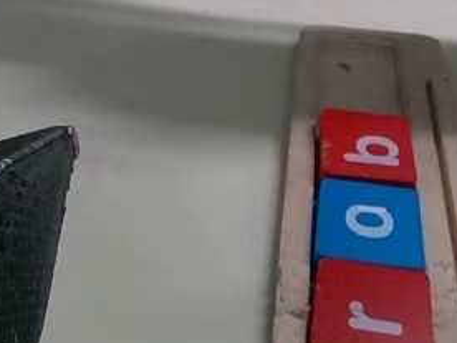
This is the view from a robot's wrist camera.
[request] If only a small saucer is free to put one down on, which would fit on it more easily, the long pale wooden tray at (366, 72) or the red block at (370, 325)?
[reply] the red block
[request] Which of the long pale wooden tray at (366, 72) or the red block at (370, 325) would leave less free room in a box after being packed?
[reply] the long pale wooden tray
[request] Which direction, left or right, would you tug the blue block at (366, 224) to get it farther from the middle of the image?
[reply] right
